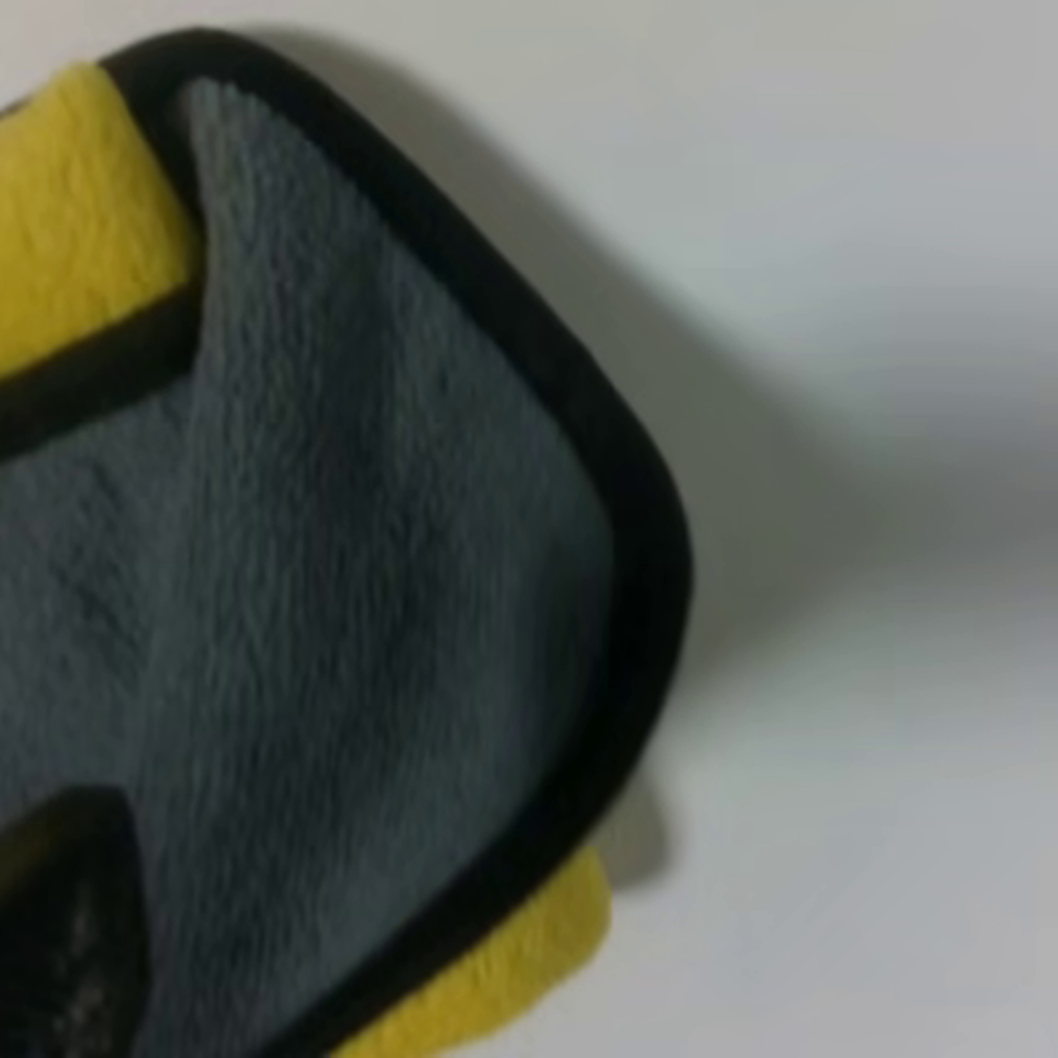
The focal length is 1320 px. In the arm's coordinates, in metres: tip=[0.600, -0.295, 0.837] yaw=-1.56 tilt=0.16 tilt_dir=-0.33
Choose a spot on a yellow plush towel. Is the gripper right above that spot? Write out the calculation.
Yellow plush towel: at (51, 230)
Spot straight below the gripper: (607, 612)
Error right in the picture ≈ -0.072 m
Error up in the picture ≈ 0.056 m
Picture right, in the arm's axes = (cos(yaw), sin(yaw)) = (cos(-1.56), sin(-1.56)) = (0.011, -1.000)
Picture up, in the arm's axes = (-sin(yaw), cos(yaw)) = (1.000, 0.011)
Move = error right * picture right + error up * picture up = -0.072 * (0.011, -1.000) + 0.056 * (1.000, 0.011) = (0.055, 0.073) m
Target = tip + move = (0.600, -0.295) + (0.055, 0.073) = (0.655, -0.222) m
Length of the move = sqrt(0.055^2 + 0.073^2) = 0.091 m
Lined up (within 0.02 m)? 0.091 >= 0.02, so no
